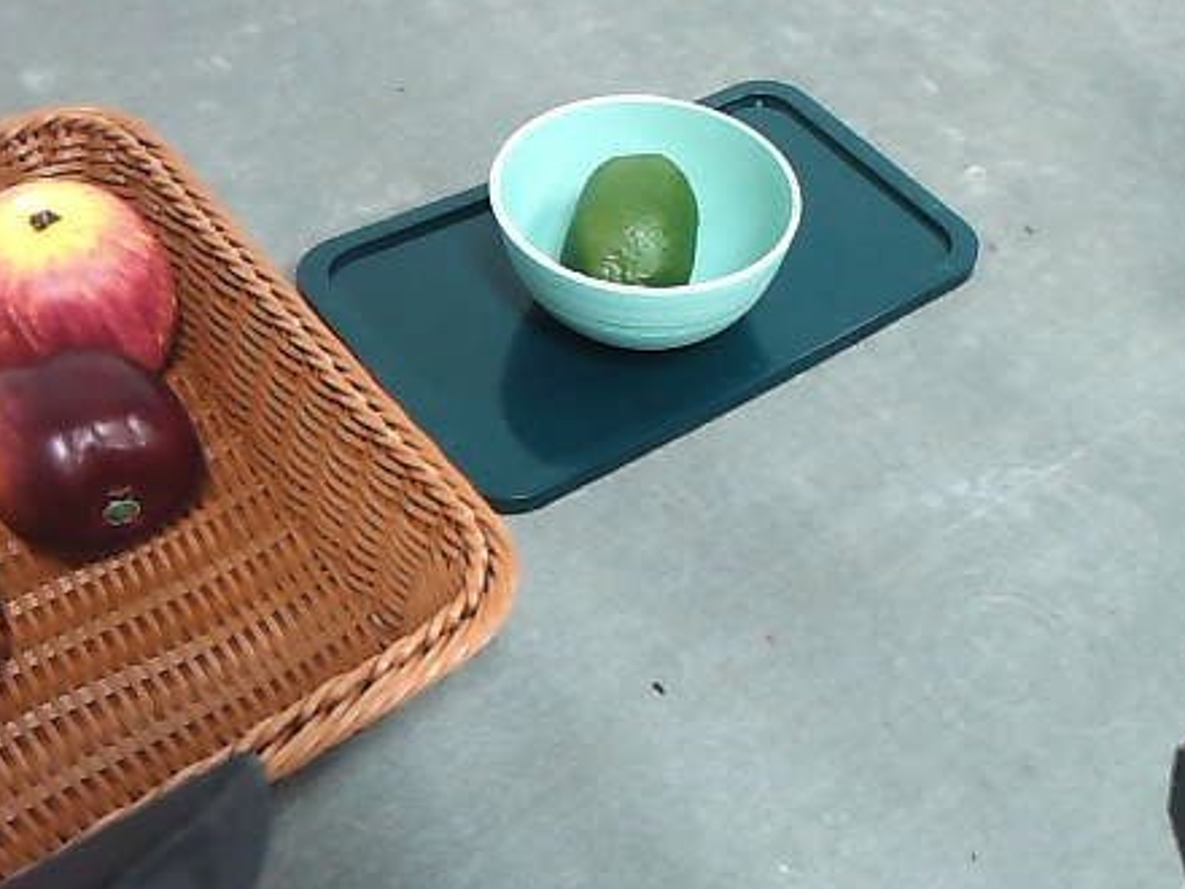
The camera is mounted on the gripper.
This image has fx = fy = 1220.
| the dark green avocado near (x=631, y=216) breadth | 4.9 centimetres |
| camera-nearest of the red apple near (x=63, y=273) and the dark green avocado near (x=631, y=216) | The red apple |
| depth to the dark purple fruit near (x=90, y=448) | 36.8 centimetres |
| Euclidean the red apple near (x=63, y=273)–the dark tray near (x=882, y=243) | 32.2 centimetres |
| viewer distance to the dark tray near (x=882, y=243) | 54.5 centimetres |
